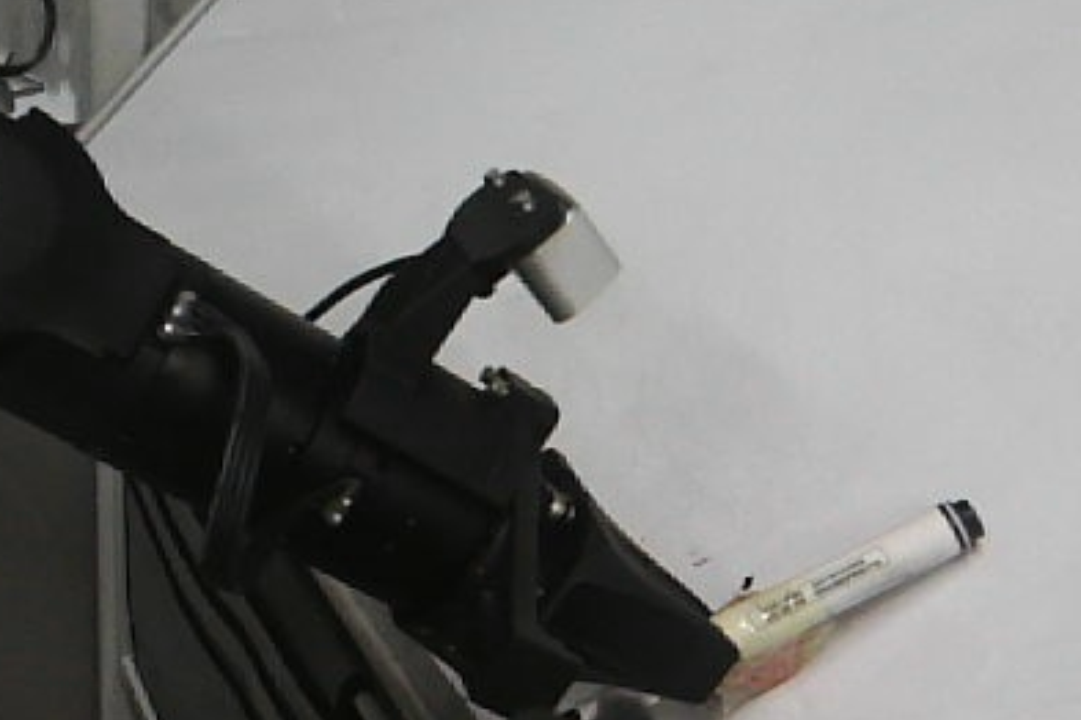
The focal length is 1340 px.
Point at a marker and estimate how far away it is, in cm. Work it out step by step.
Location: (779, 625)
Endpoints: (741, 652), (966, 502)
Size in the image = √((966 - 741)² + (652 - 502)²) = 270 px
Physical size ≈ 7.8 cm
Depth = focal length · physical size / size in the image = 1340 · 7.8 / 270 = 38.7 cm
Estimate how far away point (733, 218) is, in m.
0.504
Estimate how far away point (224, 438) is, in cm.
31.6
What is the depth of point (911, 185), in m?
0.463
